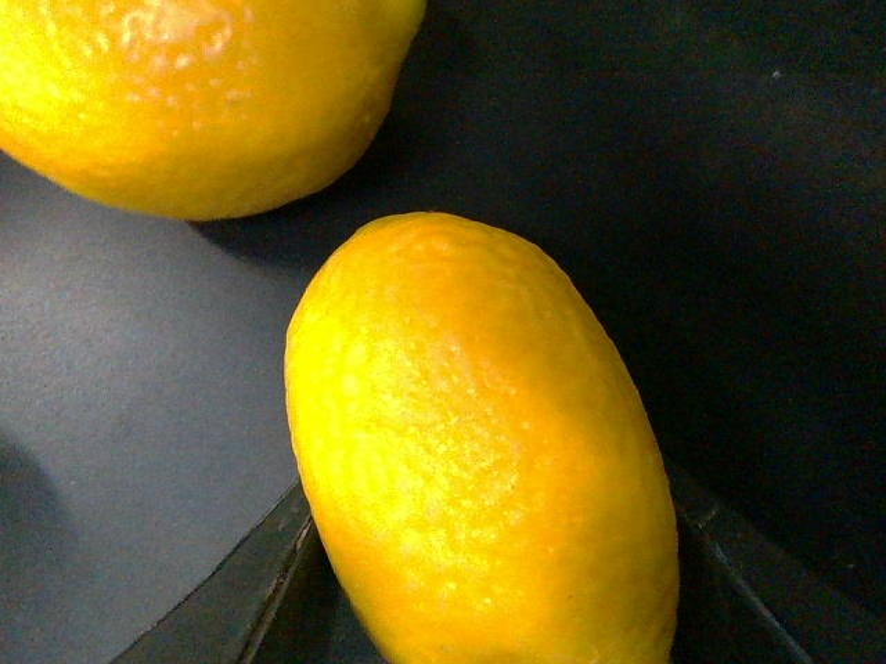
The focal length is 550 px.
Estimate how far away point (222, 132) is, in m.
0.087
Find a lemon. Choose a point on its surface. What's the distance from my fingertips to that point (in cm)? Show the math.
Where the fingertips would meet: pixel (486, 462), depth ≈ 10.0 cm
Lemon: pixel (485, 477), depth ≈ 6.2 cm
Ahead = object depth - fingertip depth = 6.2 - 10.0 = -3.8 cm
Right of the fingertips ≈ -0.3 cm
Down from the fingertips ≈ -0.7 cm
Distance = √(ahead² + right² + down²) = √((-3.8)² + (-0.3)² + (-0.7)²) = 3.9 cm
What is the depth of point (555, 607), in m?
0.061
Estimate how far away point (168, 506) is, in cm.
12.3
